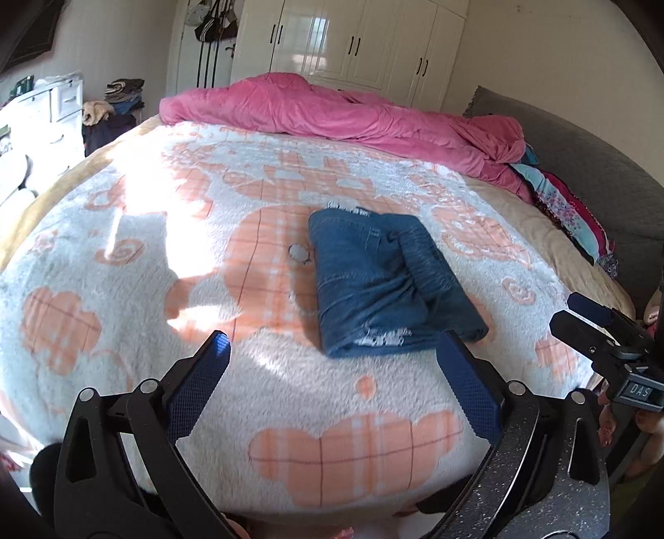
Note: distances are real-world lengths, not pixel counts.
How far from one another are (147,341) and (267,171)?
39.3 cm

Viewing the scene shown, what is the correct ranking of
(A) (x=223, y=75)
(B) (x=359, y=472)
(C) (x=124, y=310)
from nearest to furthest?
(B) (x=359, y=472) → (C) (x=124, y=310) → (A) (x=223, y=75)

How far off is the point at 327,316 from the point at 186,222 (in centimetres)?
23.7

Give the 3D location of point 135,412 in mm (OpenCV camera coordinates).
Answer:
(-56, 43, 47)

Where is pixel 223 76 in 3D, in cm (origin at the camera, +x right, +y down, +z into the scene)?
(-135.4, -234.0, 233.4)

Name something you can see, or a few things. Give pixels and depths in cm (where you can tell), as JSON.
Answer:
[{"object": "orange-and-white blanket", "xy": [125, 270], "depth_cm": 21.9}, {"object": "grey headboard", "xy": [581, 166]}, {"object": "pink duvet", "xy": [332, 112], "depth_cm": 76.5}, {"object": "blue jeans", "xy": [386, 282], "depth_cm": 22.8}]

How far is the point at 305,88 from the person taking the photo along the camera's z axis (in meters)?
1.302

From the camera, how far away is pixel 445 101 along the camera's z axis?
241.1 centimetres

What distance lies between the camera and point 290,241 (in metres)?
0.323

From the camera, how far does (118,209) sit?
0.289m

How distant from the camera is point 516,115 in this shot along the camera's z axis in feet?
4.297

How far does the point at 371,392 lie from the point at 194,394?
158 millimetres

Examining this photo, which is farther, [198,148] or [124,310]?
[198,148]

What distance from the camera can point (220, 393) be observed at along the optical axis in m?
0.165

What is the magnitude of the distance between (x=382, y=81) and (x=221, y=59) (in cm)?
198.1

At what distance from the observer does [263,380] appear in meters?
0.182

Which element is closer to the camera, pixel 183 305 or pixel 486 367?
pixel 486 367

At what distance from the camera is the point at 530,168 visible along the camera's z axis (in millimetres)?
915
